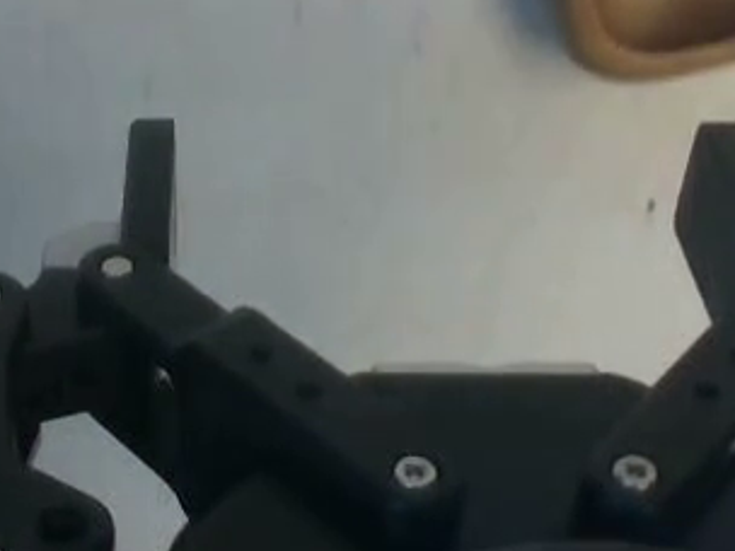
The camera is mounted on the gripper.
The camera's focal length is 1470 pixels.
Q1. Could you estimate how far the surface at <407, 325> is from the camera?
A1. 388mm.

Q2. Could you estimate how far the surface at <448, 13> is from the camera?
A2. 340mm.

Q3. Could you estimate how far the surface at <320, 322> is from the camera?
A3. 385mm.

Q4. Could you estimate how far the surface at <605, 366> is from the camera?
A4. 400mm.

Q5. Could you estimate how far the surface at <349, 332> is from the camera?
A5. 388mm.

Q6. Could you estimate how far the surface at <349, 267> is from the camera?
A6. 376mm.

